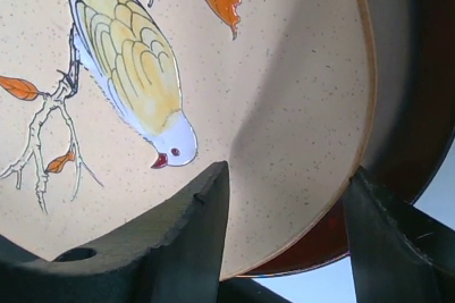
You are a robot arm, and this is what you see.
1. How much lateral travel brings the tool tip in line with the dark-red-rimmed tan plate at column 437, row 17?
right: 44 millimetres
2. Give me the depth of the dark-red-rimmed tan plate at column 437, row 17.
124 millimetres
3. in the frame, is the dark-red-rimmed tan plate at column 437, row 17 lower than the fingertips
no
